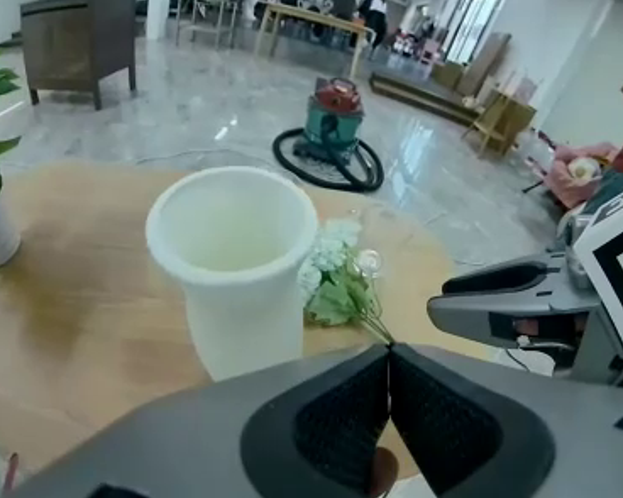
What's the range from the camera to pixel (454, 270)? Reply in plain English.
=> About 0.45 m from the camera.
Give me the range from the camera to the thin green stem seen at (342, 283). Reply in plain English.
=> The camera is 0.31 m from the thin green stem seen at (342, 283).
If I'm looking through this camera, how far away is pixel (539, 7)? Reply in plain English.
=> About 1.68 m.
